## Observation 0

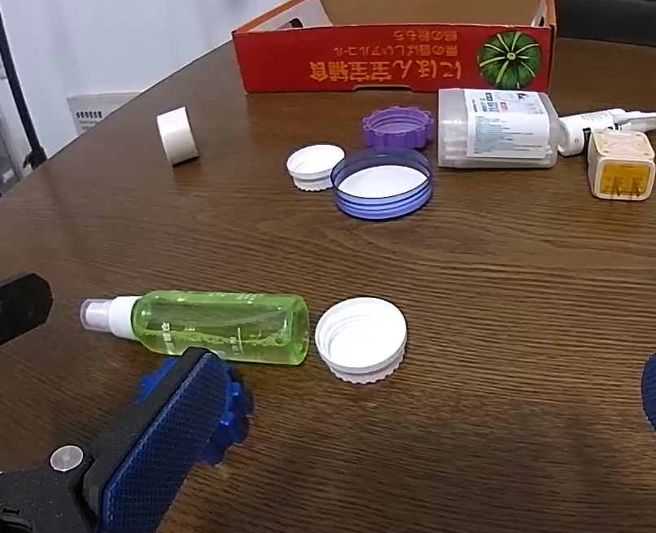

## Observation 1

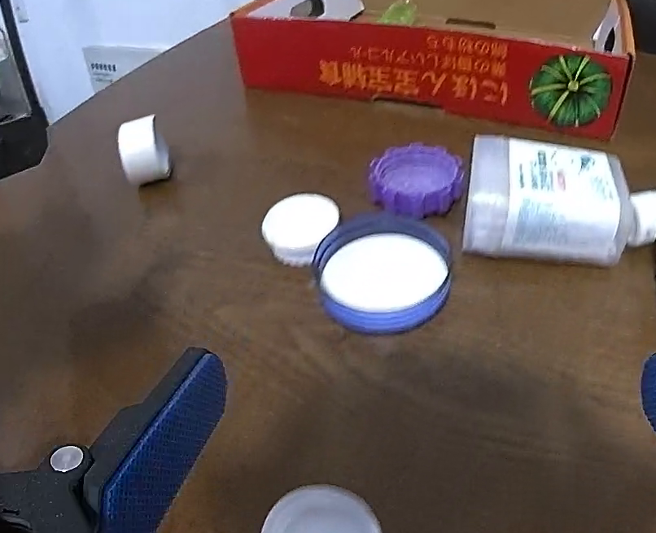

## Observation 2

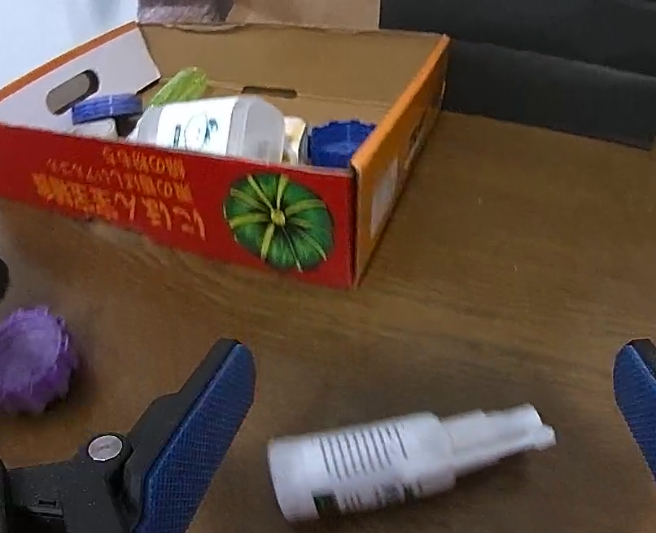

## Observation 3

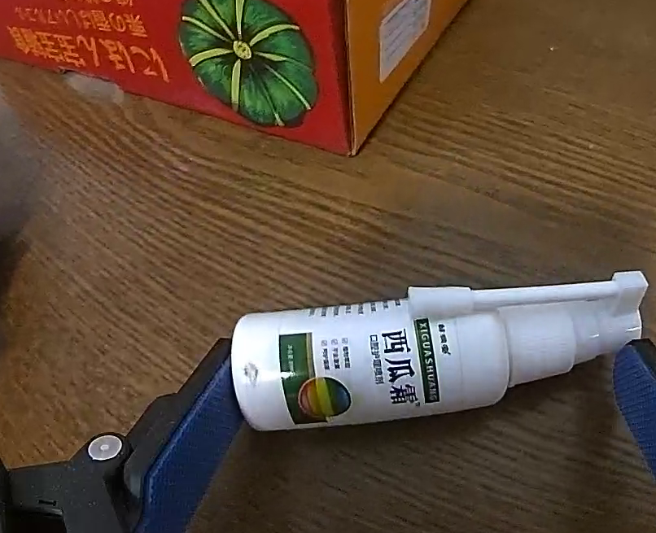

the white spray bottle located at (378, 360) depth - 10 cm
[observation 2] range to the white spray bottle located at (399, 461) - 15 cm
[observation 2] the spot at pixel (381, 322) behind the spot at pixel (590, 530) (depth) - 9 cm
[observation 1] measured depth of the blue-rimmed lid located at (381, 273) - 24 cm
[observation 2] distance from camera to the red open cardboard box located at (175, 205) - 25 cm
